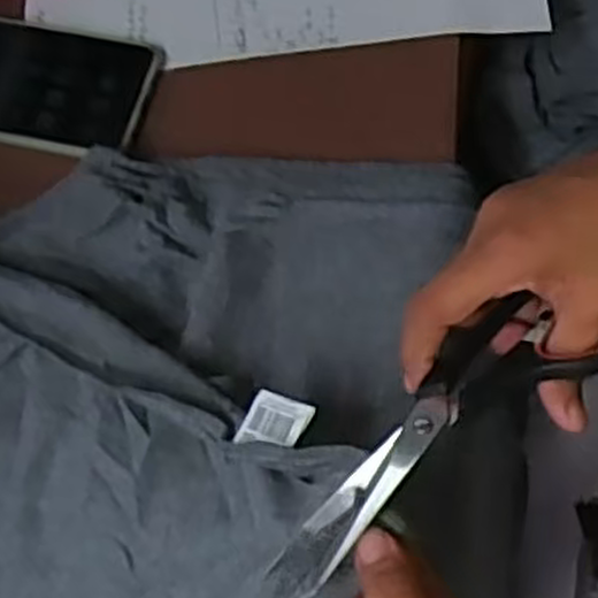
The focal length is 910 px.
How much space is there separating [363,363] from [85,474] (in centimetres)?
14.0

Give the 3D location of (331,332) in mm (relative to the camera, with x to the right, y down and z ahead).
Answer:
(17, 17, 460)

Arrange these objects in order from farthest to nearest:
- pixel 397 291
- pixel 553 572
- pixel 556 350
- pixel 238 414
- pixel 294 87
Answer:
pixel 553 572, pixel 294 87, pixel 397 291, pixel 238 414, pixel 556 350

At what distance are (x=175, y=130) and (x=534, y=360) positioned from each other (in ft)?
0.855

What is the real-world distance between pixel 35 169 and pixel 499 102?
0.298 meters

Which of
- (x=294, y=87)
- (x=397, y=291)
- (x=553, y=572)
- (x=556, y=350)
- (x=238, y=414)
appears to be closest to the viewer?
(x=556, y=350)

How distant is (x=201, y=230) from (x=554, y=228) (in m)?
0.212

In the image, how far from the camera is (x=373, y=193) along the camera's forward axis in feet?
1.575

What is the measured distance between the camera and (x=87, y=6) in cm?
57.7

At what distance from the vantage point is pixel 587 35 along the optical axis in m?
0.577

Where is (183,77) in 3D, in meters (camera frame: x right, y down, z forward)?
(-0.068, -0.131, 0.540)

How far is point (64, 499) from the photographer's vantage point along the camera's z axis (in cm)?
42.1

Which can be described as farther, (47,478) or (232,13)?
(232,13)

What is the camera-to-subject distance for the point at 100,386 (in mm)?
427

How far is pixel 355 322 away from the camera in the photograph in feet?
1.510

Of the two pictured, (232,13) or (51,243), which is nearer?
(51,243)

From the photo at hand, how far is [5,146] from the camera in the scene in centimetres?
54.5

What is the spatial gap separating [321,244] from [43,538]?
194mm

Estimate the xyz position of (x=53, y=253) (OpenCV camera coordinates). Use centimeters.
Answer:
(-12.8, -2.4, 48.6)

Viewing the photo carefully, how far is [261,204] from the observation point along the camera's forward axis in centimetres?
48.3

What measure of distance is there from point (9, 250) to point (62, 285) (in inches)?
1.93

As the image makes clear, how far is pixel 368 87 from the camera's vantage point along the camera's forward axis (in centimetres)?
51.6

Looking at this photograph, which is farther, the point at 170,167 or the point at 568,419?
the point at 170,167
